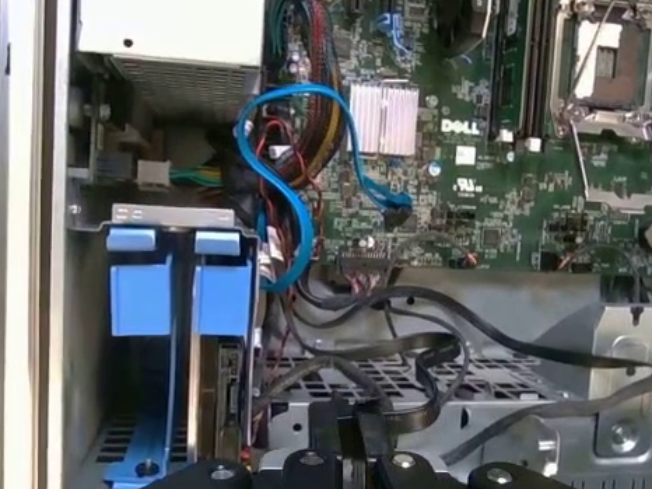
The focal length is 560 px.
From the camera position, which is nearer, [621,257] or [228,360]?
[228,360]

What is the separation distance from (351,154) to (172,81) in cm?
15.0

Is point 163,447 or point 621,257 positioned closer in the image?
point 163,447

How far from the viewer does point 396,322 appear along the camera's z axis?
1.245ft

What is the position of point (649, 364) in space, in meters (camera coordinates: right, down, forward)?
(0.167, 0.062, 0.292)

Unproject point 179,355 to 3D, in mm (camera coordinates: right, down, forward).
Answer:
(-67, 51, 251)

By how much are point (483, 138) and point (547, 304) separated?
5.14 inches

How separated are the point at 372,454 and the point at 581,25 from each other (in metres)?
0.356

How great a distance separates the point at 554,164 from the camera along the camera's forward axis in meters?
0.383

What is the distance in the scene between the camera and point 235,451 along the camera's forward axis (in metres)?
0.216

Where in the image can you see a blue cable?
(270,178)

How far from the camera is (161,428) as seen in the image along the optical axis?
0.280m

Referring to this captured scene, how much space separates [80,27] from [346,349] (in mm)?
247

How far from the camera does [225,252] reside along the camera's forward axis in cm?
20.2

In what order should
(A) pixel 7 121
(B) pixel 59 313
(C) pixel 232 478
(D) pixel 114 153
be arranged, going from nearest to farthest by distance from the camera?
(C) pixel 232 478 < (B) pixel 59 313 < (D) pixel 114 153 < (A) pixel 7 121

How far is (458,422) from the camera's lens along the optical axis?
0.294 metres

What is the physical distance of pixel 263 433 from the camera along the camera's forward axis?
272 mm

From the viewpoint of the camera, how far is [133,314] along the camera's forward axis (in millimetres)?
200
